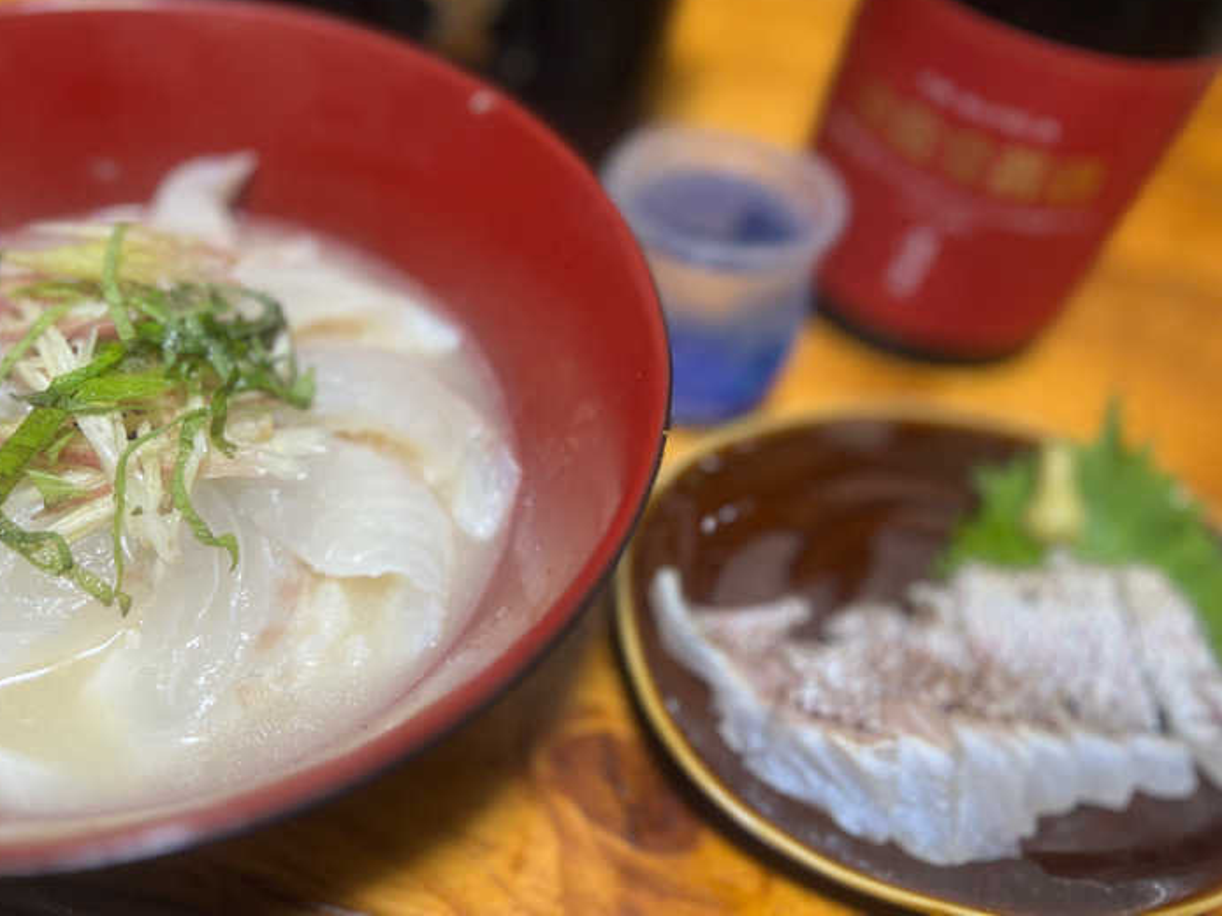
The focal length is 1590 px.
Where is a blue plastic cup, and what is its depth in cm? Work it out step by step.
Pixel: (725, 254)
Edges: (711, 134), (742, 408)
Size in the image = sqrt((742 - 711)**2 + (408 - 134)**2) = 276 px
True size ~ 6.4 cm
Distance = focal length * true size / size in the image = 1590 * 6.4 / 276 = 36.9 cm
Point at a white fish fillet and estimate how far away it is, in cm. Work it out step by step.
Pixel: (952, 704)
Edges: (667, 646), (1221, 719)
Size in the image = sqrt((1221 - 667)**2 + (719 - 646)**2) = 559 px
True size ~ 10.2 cm
Distance = focal length * true size / size in the image = 1590 * 10.2 / 559 = 29.0 cm
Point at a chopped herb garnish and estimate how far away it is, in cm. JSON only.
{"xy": [106, 389], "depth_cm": 25.5}
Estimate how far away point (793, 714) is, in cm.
28.2
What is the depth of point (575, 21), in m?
0.382
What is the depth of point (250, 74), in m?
0.316
